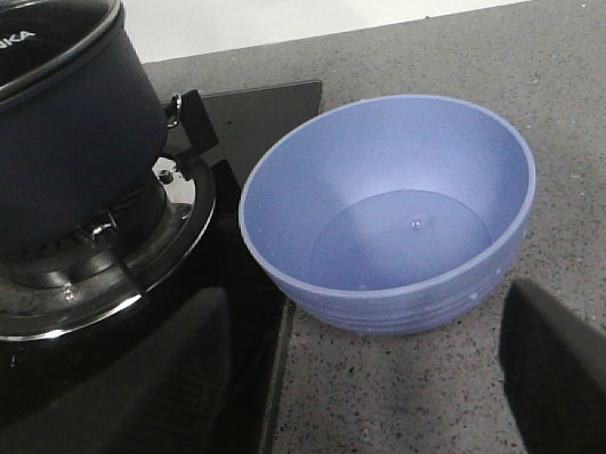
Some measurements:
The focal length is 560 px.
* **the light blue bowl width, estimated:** 0.139 m.
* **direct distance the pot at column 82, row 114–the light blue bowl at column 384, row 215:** 0.175 m.
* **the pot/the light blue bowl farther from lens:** The light blue bowl.
